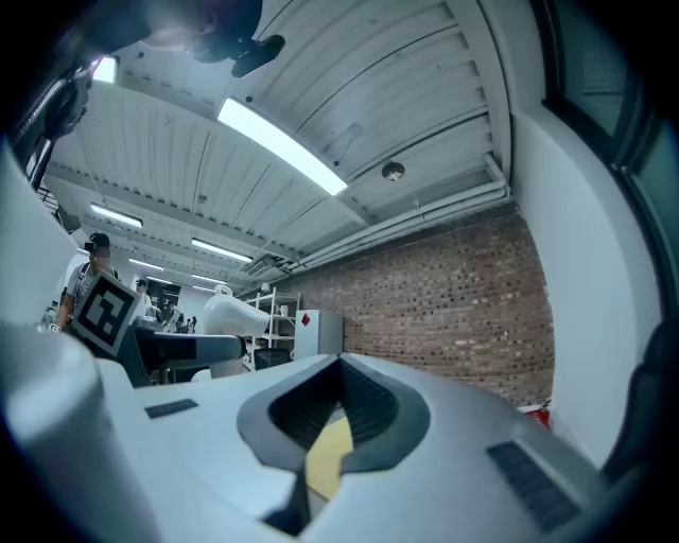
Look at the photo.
Input: How far into the scene is the point at <234, 240>, counting from the camera?
Output: Roughly 2.40 meters from the viewpoint.
Input: What's the camera's distance to the point at <401, 211>?
Output: That's 2.11 meters.
Input: For this image, is the point at <293, 249> less than 5.1 meters away from the camera? Return a boolean.
Output: True
Input: Who's closer to the camera, the point at <280, 203> or the point at <352, 315>?
Output: The point at <280, 203> is nearer the lens.
Input: For this image, determine the depth of the point at <358, 249>.
Output: Roughly 2.46 meters from the viewpoint.
Input: How far would I have to move to get from the point at <358, 249> to the point at <293, 249> in a straight line?
Output: approx 1.46 meters
Input: what depth is the point at <354, 339> at
Output: Around 2.19 meters.
